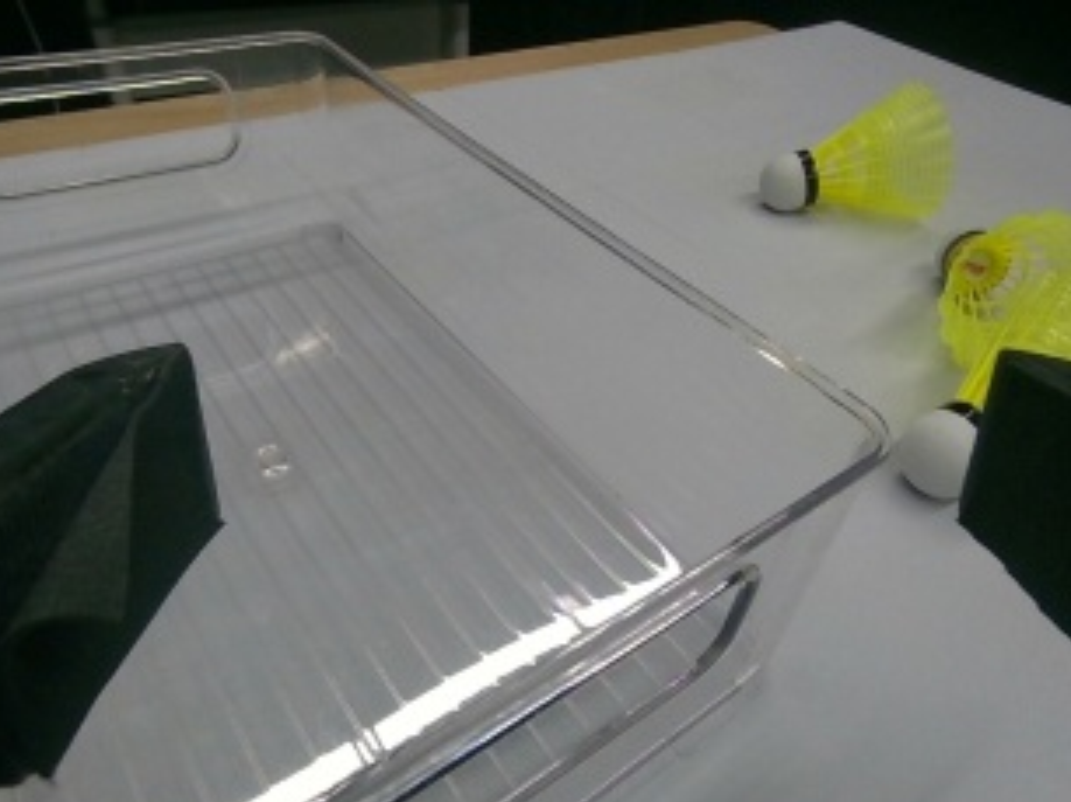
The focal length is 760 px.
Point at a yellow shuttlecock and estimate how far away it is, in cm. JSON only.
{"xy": [880, 166], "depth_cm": 35.8}
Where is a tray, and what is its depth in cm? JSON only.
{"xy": [540, 464], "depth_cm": 23.2}
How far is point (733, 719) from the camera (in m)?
0.18
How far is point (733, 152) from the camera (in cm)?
43.5
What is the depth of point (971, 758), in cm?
17.4
